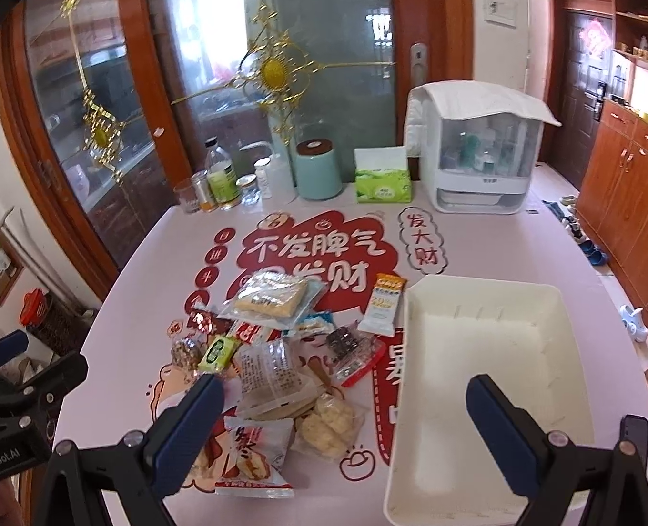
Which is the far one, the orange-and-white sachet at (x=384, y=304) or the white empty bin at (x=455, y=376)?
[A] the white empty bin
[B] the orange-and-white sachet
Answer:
[B]
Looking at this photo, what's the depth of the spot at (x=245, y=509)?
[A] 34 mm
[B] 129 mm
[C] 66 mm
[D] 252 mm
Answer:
[D]
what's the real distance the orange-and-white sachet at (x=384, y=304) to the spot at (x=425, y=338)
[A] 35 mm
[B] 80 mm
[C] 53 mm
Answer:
[B]
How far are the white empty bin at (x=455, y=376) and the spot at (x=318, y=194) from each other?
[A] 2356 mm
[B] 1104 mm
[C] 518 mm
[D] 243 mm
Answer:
[C]
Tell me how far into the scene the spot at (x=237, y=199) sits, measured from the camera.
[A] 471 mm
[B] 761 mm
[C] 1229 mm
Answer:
[B]
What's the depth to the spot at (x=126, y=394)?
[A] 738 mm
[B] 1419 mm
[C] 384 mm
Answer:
[C]
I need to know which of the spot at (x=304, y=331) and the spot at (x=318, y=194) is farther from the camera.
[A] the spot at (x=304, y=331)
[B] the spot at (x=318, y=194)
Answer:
[B]
